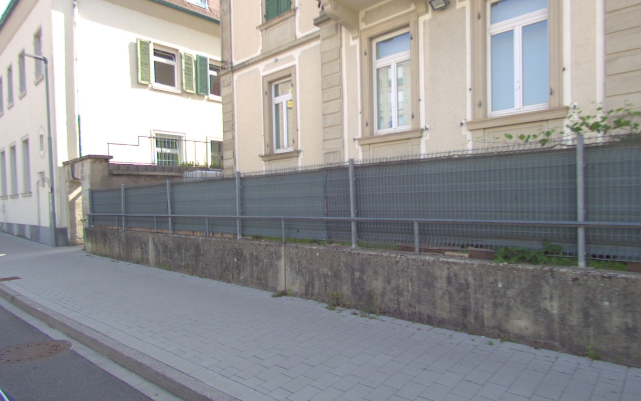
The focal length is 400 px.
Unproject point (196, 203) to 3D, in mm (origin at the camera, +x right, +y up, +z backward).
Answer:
(-2413, -69, -7915)

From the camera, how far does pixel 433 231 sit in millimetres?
4402

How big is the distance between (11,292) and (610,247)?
28.4ft

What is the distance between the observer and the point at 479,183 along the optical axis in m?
4.04

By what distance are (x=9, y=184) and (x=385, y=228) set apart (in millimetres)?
21265

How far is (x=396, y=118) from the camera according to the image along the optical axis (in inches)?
322

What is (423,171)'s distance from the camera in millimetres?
4482

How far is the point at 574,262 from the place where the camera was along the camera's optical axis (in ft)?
11.0

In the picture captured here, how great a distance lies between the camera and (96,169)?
40.3 ft

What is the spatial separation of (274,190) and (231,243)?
123 cm

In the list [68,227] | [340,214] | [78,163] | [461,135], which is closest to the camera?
[340,214]

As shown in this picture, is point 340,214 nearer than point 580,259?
No

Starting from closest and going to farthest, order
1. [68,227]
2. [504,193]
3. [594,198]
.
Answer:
[594,198] → [504,193] → [68,227]

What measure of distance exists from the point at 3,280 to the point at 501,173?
31.6ft

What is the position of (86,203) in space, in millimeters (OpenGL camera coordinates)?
(-7128, -104, -12422)

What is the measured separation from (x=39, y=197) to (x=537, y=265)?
57.2 feet

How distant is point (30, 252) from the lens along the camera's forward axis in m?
13.0

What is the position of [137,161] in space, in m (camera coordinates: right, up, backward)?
(-7.06, 1.46, -15.73)

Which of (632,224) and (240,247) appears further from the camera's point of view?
(240,247)

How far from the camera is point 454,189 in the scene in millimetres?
4217

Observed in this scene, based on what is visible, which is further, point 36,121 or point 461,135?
point 36,121

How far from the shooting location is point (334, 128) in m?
8.94

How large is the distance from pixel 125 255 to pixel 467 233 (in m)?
8.64
